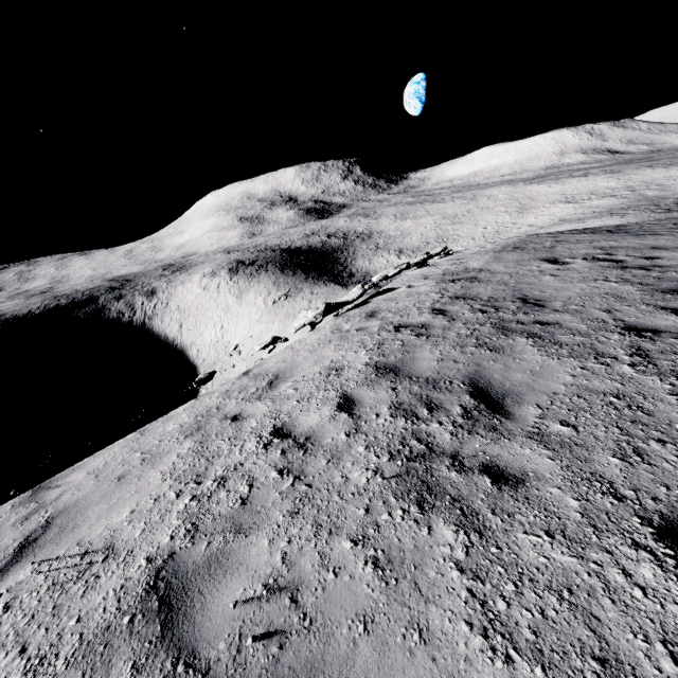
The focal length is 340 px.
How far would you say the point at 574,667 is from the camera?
6.34 ft

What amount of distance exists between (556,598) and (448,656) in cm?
83

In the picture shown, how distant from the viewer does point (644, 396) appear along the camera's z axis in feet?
12.8

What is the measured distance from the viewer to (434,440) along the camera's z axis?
12.9 feet

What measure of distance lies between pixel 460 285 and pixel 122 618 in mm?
9712

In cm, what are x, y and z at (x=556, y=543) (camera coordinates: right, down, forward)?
(166, 156, 259)

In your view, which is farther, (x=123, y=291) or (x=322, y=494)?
(x=123, y=291)

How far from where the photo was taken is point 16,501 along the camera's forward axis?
4988mm

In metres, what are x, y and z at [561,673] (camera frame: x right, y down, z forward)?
(1.27, 1.90, 1.92)

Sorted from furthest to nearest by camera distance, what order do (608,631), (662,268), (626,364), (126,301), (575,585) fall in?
(126,301), (662,268), (626,364), (575,585), (608,631)

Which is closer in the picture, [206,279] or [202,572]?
[202,572]

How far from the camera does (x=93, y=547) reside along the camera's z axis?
359cm

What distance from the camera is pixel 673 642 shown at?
1950mm

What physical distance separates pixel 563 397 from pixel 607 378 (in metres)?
0.75

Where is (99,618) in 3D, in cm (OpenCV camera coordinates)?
(-195, 227, 276)

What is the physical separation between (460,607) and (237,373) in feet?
177

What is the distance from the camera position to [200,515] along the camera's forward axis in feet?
11.8

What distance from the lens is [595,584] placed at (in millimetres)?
2291

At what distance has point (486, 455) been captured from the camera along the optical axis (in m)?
3.57

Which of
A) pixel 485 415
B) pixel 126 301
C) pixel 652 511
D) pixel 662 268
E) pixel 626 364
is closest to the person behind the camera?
pixel 652 511

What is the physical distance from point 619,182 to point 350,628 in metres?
95.3

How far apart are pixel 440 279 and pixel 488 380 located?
752cm

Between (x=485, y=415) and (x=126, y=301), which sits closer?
(x=485, y=415)
